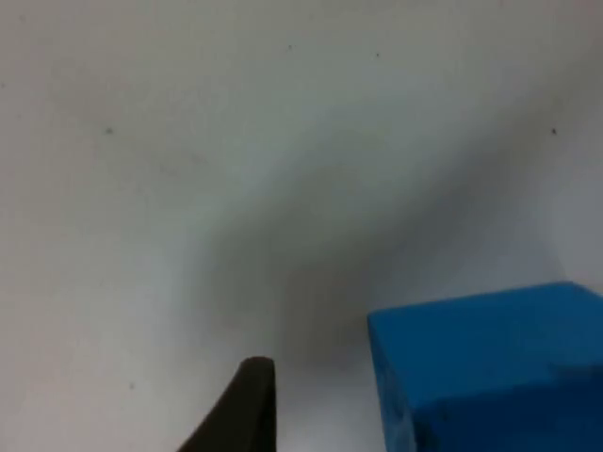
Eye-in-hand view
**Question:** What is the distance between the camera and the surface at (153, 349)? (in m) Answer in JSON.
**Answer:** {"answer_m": 0.144}

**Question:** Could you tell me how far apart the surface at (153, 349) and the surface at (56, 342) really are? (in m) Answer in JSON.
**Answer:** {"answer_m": 0.024}

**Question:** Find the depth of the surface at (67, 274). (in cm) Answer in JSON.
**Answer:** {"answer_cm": 14.1}

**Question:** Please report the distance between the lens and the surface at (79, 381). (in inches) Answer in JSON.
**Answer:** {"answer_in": 5.7}

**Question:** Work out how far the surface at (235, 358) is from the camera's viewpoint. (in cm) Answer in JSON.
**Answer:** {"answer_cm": 14.6}

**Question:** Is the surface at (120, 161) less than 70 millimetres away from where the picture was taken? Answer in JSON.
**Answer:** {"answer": false}

